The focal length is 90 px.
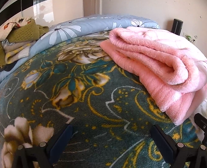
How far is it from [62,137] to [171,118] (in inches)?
5.43

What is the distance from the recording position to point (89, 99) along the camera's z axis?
134 mm

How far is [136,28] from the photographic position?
16.8 cm

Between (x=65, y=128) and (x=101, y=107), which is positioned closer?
(x=65, y=128)

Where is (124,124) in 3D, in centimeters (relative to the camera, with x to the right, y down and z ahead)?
(2.5, 4.8, 10.5)

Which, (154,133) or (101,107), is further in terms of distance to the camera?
(101,107)

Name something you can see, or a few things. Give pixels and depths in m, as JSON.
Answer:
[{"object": "folded pink fleece garment", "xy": [158, 62], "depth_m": 0.099}, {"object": "floral bed blanket", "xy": [93, 104], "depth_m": 0.129}]

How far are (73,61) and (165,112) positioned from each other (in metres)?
0.219

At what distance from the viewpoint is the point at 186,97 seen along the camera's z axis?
0.284ft

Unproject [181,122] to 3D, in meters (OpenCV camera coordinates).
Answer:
(0.109, 0.049, 0.090)

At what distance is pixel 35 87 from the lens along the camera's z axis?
0.166 metres

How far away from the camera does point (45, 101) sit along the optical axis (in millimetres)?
138

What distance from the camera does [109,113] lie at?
4.58 inches

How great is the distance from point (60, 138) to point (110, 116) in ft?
0.219

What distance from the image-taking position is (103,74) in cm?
17.5

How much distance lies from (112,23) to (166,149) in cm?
52.4

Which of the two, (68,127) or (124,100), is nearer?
(68,127)

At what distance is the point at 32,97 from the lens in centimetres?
14.8
